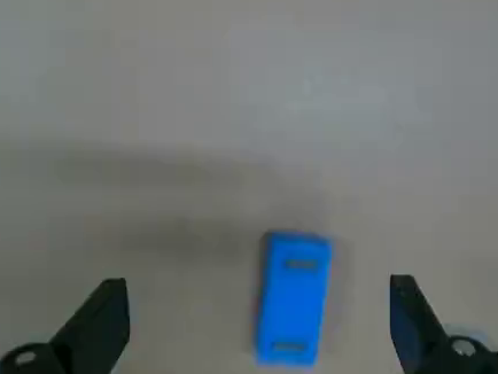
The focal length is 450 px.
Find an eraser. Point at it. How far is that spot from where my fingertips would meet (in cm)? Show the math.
Where the fingertips would meet: at (262, 279), depth ≈ 15.6 cm
Eraser: at (293, 298), depth ≈ 37.7 cm
Ahead = object depth - fingertip depth = 37.7 - 15.6 = 22.1 cm
Right of the fingertips ≈ 1.4 cm
Down from the fingertips ≈ 9.5 cm
Straight-line distance = √(ahead² + right² + down²) = √(22.1² + 1.4² + 9.5²) = 24.1 cm
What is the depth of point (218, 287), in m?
0.406
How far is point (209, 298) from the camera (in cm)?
40.5
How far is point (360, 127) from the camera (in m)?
0.412
